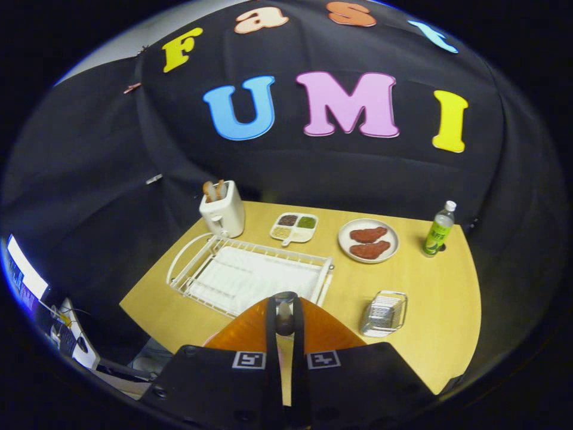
Estimate the camera's range to the white toaster. Answer in millimetres. 611 mm
Compare the depth of the point at [257, 199] and the green-labelled bottle. Which is farther? the point at [257, 199]
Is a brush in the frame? no
How far from the camera would you say the white plate located at [368, 240] is? Answer in millimetres. 579 mm
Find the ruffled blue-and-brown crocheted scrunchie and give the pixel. not in this picture
